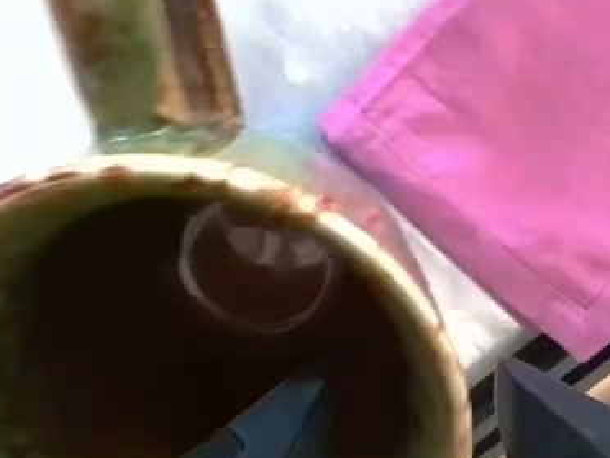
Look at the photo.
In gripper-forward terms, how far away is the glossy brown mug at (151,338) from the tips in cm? 6.4 cm
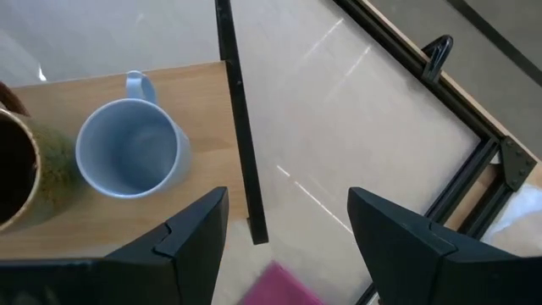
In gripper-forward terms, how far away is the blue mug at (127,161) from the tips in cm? 19.2 cm
